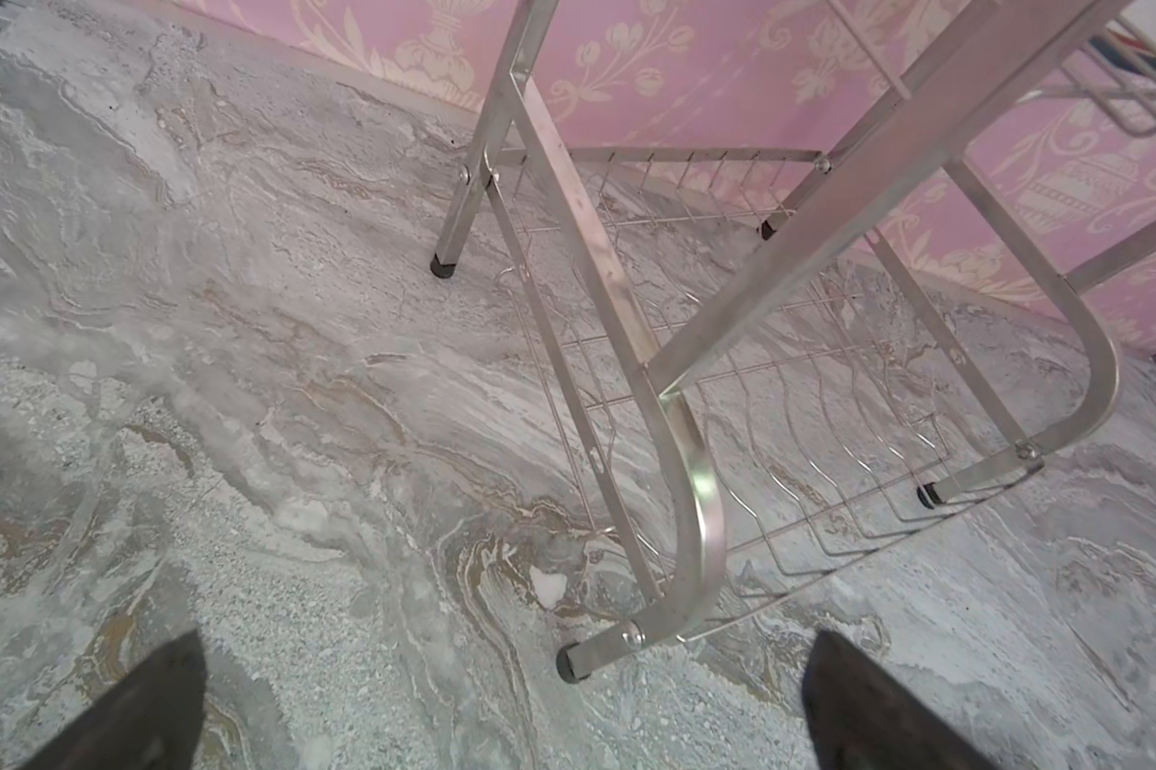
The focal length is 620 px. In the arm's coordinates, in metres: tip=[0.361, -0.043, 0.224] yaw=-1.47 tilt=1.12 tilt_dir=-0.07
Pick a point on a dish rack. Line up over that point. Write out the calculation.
Dish rack: at (746, 502)
Where the gripper would land: (322, 751)
Gap right in the picture ~ 0.243 m
Gap up in the picture ~ 0.126 m
Picture right, in the arm's axes = (cos(yaw), sin(yaw)) = (cos(-1.47), sin(-1.47)) = (0.101, -0.995)
Picture up, in the arm's axes = (-sin(yaw), cos(yaw)) = (0.995, 0.101)
Move = gap right * picture right + gap up * picture up = 0.243 * (0.101, -0.995) + 0.126 * (0.995, 0.101) = (0.150, -0.229) m
Goal = tip + move = (0.361, -0.043) + (0.150, -0.229) = (0.511, -0.272) m
Length of the move = sqrt(0.150**2 + (-0.229)**2) = 0.274 m
Lined up to begin with (within 0.02 m)? 0.274 >= 0.02, so no
